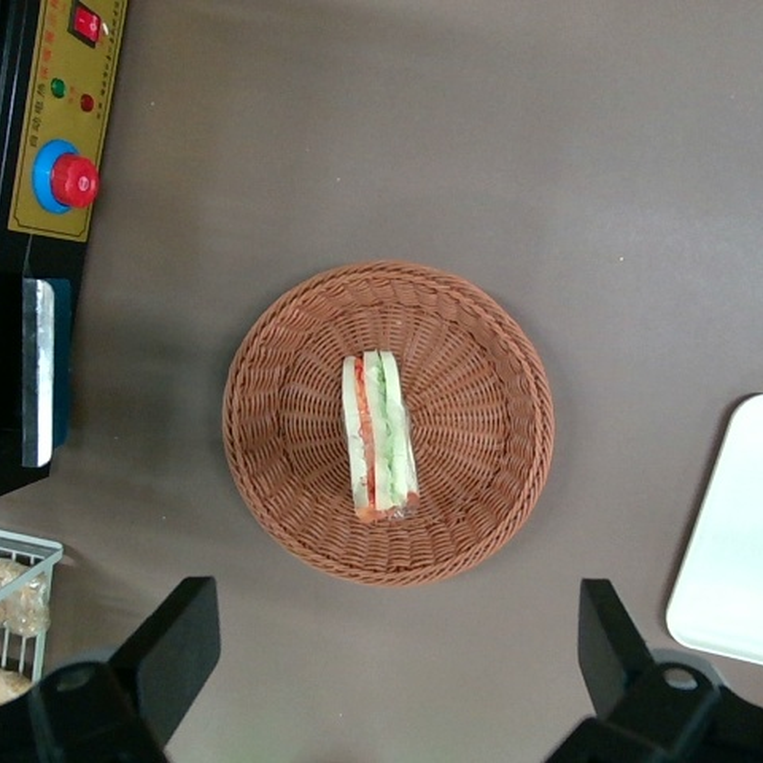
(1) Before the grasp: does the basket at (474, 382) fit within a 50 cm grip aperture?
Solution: Yes
